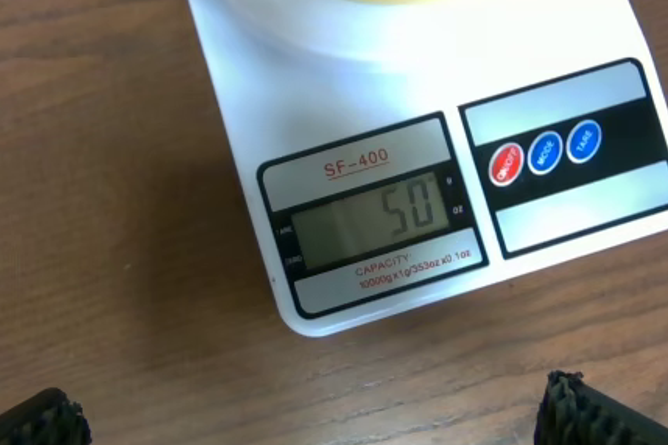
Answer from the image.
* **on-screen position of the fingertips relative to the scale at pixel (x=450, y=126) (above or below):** below
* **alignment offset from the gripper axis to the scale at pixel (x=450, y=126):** right by 5cm, up by 3cm
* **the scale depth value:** 18cm
